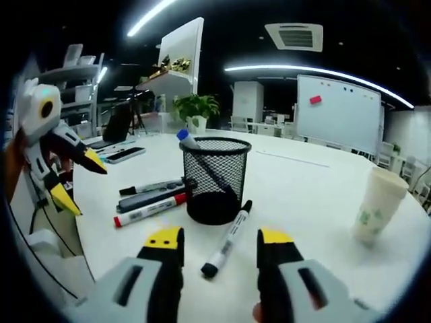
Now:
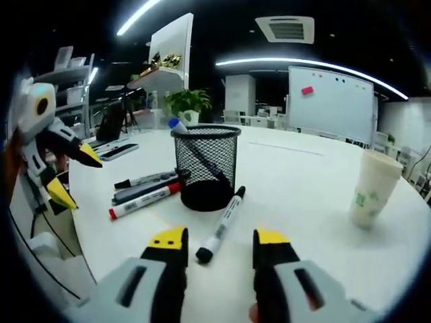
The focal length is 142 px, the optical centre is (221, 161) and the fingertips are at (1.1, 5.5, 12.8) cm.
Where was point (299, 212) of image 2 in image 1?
[304, 227]
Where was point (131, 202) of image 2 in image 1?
[137, 211]
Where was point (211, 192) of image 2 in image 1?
[217, 205]
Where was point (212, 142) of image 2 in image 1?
[222, 158]
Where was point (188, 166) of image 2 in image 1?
[195, 177]
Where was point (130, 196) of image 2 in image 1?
[135, 205]
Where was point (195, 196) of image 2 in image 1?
[202, 207]
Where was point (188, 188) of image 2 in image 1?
[195, 199]
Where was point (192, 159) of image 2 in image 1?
[201, 171]
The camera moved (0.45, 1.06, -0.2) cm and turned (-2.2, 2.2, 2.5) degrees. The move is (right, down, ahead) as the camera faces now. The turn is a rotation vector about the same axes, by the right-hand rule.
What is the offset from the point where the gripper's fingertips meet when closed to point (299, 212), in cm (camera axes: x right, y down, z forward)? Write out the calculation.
Match in image 1: (304, 227)
Lens distortion: too large to triangulate
Depth by eye ≈ 16.0 cm
Right of the camera ≈ 10.3 cm
Down from the camera ≈ 6.9 cm
Offset = (right, down, depth) - fingertips = (10.3, 6.9, 16.0) - (1.1, 5.5, 12.8) = (9.2, 1.4, 3.2) cm
Between the fingers? no
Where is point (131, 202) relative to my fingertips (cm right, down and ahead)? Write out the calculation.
Match in image 1: (137, 211)
Lens distortion: too large to triangulate
Depth by eye ≈ 15.5 cm
Right of the camera ≈ -12.0 cm
Down from the camera ≈ 5.5 cm
Offset = (right, down, depth) - fingertips = (-12.0, 5.5, 15.5) - (1.1, 5.5, 12.8) = (-13.1, 0.0, 2.7) cm
Between the fingers? no
